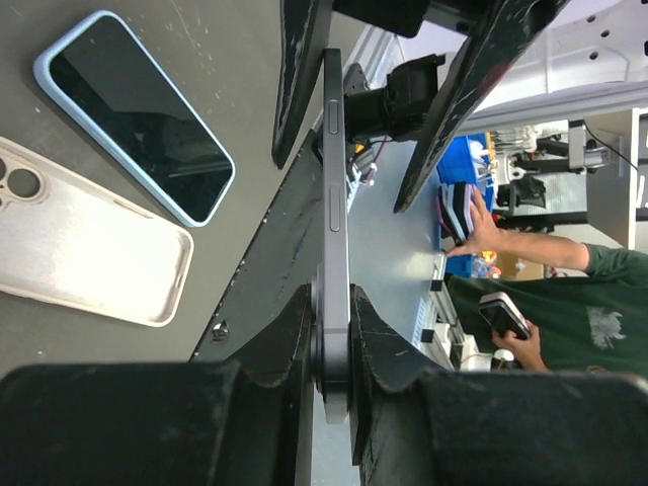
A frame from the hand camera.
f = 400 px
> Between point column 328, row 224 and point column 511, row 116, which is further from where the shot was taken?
point column 511, row 116
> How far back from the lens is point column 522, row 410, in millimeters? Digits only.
31
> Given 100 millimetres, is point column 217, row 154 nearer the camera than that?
Nope.
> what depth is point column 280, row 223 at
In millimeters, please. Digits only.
429
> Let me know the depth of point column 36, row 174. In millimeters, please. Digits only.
229
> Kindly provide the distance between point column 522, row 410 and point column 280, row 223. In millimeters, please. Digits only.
405
